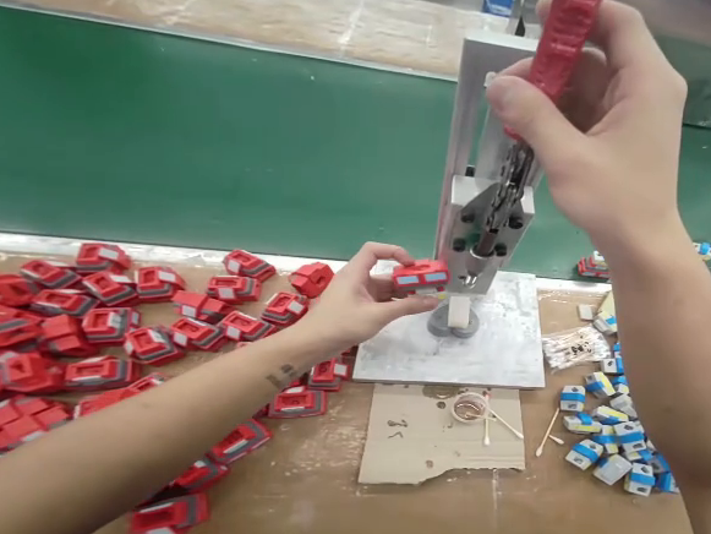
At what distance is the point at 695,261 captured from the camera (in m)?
0.155

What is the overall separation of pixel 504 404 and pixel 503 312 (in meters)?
0.140

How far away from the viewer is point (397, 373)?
376 millimetres

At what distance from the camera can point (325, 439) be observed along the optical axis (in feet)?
1.174

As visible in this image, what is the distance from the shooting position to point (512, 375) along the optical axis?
0.357 metres

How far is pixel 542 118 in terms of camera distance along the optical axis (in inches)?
6.81

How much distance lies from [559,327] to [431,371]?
0.177 m

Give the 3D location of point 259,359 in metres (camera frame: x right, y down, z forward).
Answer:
(-0.066, 0.086, 0.289)

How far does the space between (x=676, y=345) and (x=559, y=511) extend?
0.276m

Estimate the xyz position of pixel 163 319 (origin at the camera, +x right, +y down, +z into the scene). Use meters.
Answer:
(-0.189, 0.077, 0.467)

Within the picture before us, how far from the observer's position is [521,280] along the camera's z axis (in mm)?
448

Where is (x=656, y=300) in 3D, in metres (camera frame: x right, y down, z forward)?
(0.149, 0.017, 0.161)

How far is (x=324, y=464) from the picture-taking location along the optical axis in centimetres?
33.9

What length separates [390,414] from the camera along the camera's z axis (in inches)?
14.19

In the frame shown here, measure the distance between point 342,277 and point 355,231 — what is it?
0.699m

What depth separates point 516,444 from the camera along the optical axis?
317 mm

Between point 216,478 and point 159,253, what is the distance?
1.101 ft
